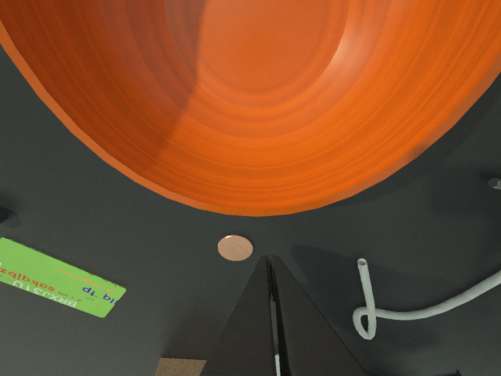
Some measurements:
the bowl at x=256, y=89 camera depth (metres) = 0.090
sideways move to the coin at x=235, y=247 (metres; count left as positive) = 0.020
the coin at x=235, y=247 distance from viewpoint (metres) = 0.140
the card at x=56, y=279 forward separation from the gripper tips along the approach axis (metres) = 0.020
